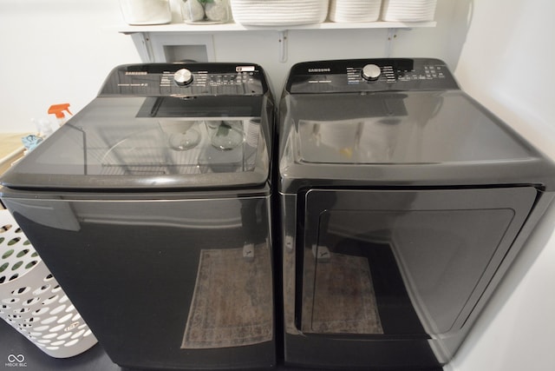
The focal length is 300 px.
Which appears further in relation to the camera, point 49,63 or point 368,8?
point 49,63

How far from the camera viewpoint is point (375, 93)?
111cm

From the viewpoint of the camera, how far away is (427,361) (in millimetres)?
1243

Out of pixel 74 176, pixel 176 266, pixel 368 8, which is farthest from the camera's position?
pixel 368 8

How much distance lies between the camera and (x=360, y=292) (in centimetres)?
98

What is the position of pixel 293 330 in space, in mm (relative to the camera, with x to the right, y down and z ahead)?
(58, 523, 1091)

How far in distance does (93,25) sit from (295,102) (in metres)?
1.03

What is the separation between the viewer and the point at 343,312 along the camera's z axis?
1.03 m

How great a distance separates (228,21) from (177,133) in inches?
22.3

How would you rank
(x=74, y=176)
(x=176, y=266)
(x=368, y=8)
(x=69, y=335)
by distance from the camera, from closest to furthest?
(x=74, y=176) → (x=176, y=266) → (x=368, y=8) → (x=69, y=335)

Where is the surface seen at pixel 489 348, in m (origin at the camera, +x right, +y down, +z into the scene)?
(0.71, 0.55, 1.02)

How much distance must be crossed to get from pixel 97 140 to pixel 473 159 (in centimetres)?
104

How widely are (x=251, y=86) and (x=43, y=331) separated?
4.32ft

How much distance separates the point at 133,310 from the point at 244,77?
3.07 ft

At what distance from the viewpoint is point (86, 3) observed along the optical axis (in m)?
1.31

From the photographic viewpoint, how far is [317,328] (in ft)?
3.52

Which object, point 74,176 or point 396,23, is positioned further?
point 396,23

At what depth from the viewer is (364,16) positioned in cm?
112

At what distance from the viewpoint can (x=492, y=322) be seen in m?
1.01

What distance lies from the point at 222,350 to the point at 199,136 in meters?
0.82

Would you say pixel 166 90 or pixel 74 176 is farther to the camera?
pixel 166 90

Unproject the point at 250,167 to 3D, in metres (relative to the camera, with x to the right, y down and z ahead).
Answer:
(-0.07, -0.05, 0.76)

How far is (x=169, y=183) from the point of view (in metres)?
0.73
